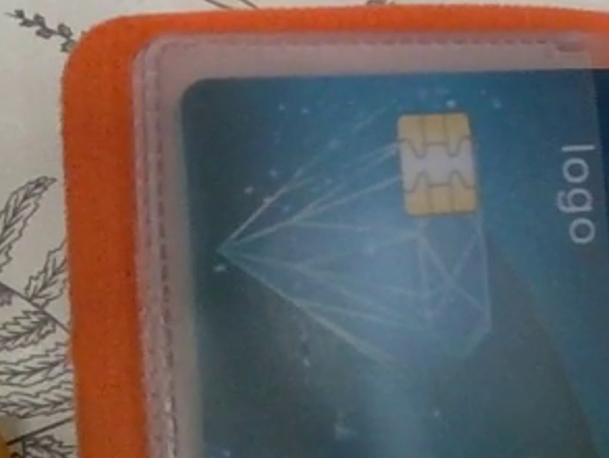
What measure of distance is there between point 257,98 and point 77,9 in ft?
0.106

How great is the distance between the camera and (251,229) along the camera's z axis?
0.284 feet

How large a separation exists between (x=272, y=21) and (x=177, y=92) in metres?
0.020

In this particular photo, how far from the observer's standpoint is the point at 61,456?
0.102 m

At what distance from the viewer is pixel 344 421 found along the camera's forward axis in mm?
87

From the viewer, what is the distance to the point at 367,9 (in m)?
0.105

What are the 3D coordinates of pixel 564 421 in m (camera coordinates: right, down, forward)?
(0.029, 0.022, 0.090)

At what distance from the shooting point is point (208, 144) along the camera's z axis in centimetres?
8.6

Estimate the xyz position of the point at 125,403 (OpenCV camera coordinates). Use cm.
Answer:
(-1.8, 1.8, 8.7)

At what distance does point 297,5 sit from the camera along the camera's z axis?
4.14 inches

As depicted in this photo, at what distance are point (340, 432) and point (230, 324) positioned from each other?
16 mm

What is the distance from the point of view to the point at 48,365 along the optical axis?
102mm

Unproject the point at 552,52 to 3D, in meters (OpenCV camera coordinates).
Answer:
(0.029, -0.021, 0.093)

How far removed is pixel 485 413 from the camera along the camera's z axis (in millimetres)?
89

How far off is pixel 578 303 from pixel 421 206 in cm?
2.2

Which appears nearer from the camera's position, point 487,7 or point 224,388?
point 224,388

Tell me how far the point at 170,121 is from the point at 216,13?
0.077 ft

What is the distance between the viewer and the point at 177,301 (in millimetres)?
86

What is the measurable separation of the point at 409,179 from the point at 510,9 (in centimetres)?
3.4
